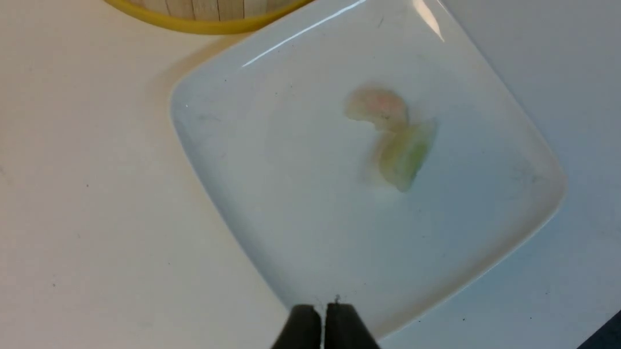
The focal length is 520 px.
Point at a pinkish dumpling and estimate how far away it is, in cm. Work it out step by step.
Pixel: (376, 105)
Endpoints: (346, 107), (406, 111)
Apparent size = sqrt((406 - 346)**2 + (111 - 107)**2) = 60 px
Actual size ~ 4.6 cm
Depth = focal length * actual size / apparent size = 520 * 4.6 / 60 = 39.9 cm
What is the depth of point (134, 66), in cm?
38.0
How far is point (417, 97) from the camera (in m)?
0.40
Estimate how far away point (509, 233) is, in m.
0.38
